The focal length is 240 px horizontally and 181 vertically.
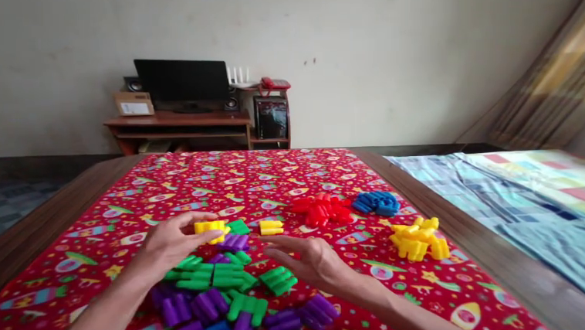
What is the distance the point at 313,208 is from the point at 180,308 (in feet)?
0.971

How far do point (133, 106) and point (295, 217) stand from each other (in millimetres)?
1437

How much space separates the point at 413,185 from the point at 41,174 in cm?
260.3

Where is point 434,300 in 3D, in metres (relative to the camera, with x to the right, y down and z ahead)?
(0.197, 0.248, 0.311)

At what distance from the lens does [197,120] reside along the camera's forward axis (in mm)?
1630

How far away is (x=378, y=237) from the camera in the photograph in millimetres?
433

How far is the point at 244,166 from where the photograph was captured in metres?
0.718

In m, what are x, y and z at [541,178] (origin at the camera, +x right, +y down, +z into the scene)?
(1.349, 0.103, 1.337)

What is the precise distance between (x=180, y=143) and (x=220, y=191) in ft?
4.775

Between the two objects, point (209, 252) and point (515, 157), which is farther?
point (515, 157)

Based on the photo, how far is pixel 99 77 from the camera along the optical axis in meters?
1.502

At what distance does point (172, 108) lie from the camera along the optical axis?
5.614 ft

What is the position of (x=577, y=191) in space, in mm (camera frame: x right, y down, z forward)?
(1443, 178, 1241)

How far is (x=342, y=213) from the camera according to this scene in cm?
47.2

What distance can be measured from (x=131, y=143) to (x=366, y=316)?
1.781 metres

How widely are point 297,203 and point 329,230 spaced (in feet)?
0.370

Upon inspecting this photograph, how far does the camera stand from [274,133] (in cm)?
250.0

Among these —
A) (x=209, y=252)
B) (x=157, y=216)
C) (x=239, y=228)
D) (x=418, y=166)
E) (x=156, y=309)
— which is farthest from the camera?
(x=418, y=166)

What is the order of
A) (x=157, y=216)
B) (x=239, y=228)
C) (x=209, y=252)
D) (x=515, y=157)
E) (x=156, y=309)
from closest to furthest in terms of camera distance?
1. (x=156, y=309)
2. (x=209, y=252)
3. (x=239, y=228)
4. (x=157, y=216)
5. (x=515, y=157)

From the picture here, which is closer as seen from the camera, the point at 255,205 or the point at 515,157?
the point at 255,205

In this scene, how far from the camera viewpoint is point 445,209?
0.546 meters

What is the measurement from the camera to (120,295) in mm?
212

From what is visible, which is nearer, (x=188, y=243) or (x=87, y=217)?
(x=188, y=243)
